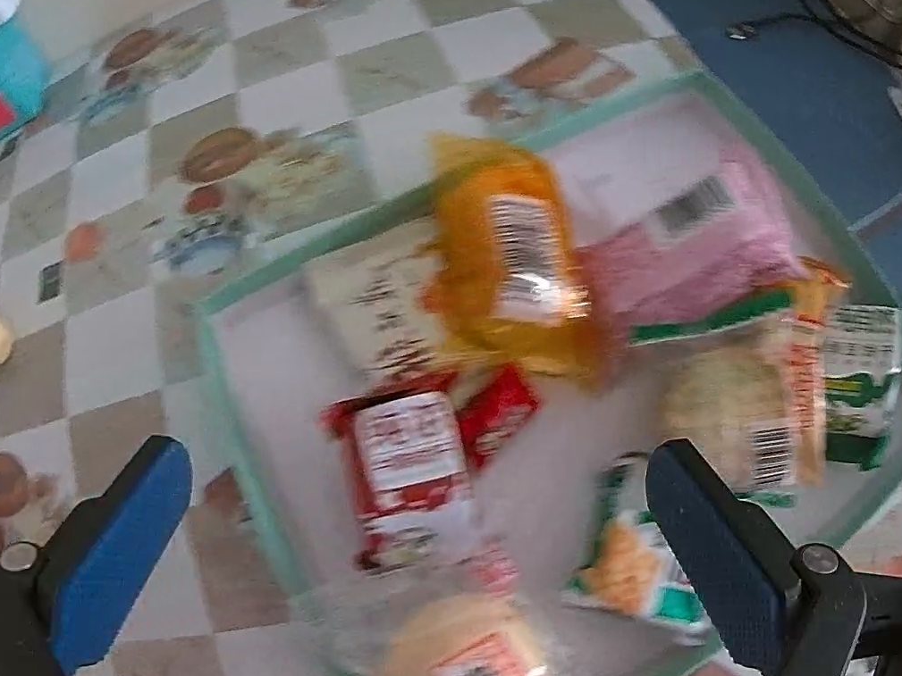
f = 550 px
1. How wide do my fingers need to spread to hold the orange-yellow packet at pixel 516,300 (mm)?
52 millimeters
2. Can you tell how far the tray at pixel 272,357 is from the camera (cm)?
24.4 centimeters
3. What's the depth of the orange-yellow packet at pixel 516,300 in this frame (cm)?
18.7 centimeters
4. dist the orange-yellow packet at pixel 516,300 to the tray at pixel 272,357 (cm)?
11.9 centimeters
